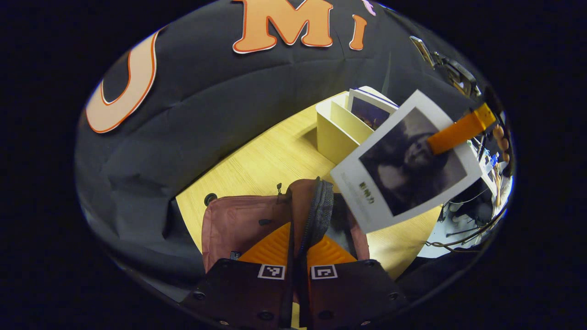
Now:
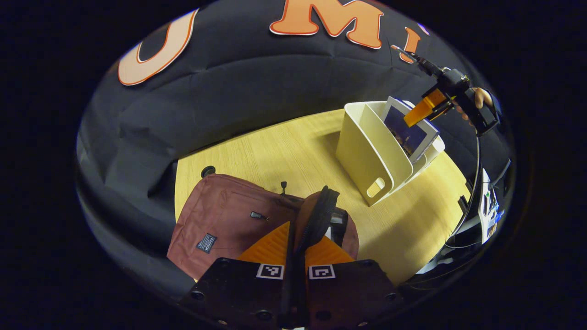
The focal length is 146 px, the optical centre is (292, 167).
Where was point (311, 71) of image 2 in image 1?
[275, 82]
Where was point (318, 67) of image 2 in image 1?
[280, 77]
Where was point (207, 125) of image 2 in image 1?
[195, 155]
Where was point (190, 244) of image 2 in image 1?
hidden
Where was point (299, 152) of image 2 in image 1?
[286, 157]
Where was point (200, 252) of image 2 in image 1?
hidden
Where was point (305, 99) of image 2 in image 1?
[275, 108]
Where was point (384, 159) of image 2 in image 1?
[362, 142]
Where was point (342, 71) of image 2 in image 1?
[301, 75]
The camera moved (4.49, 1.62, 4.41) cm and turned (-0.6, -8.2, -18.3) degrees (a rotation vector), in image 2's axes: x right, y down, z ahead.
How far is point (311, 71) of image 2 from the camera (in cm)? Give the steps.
In image 1: (275, 82)
Lens distortion: too large to triangulate
Estimated depth ~ 33.0 cm
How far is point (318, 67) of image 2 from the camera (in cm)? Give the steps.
In image 1: (280, 77)
Lens distortion: too large to triangulate
Estimated depth ~ 32.2 cm
